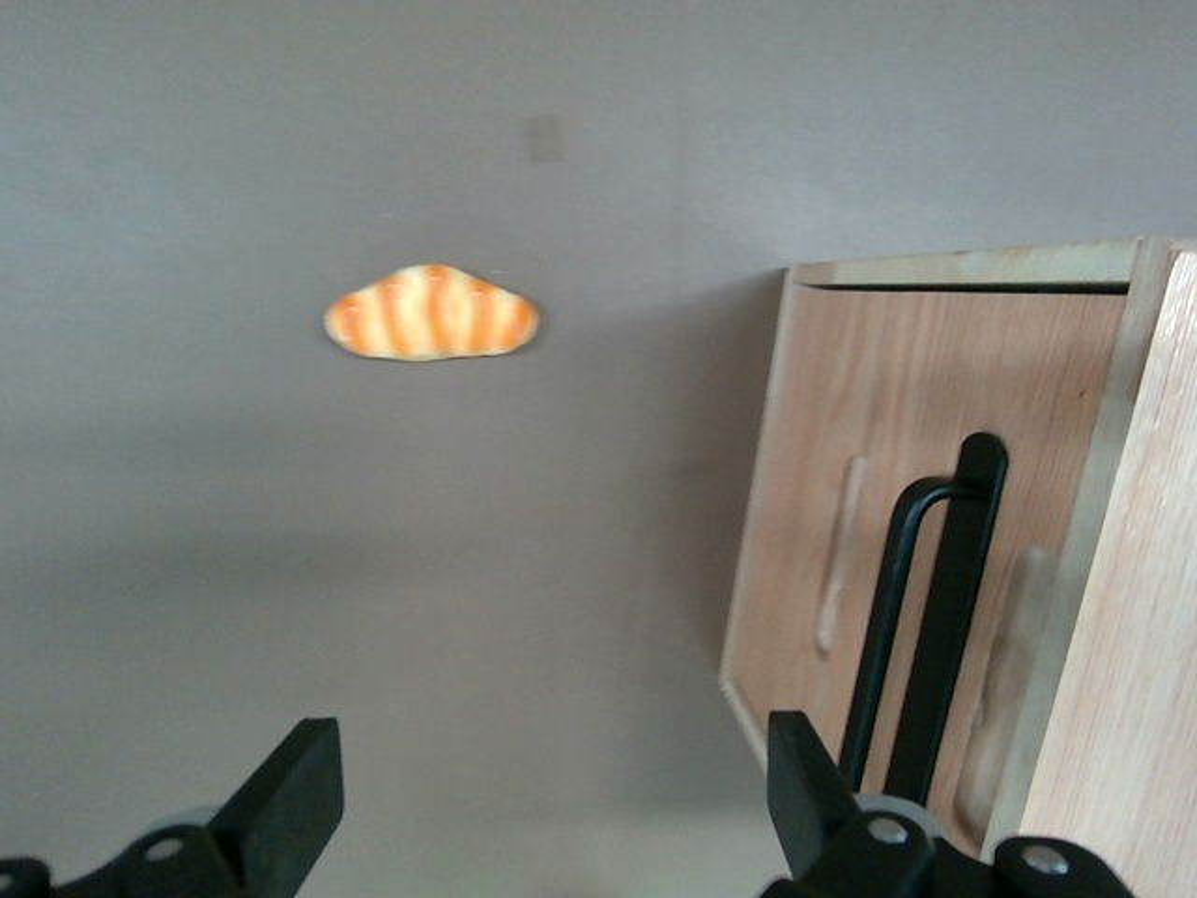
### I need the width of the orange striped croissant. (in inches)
2.4

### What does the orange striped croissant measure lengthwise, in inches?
5.4

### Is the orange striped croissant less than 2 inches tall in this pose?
Yes.

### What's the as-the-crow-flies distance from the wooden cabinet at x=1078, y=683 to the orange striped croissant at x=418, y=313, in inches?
15.7

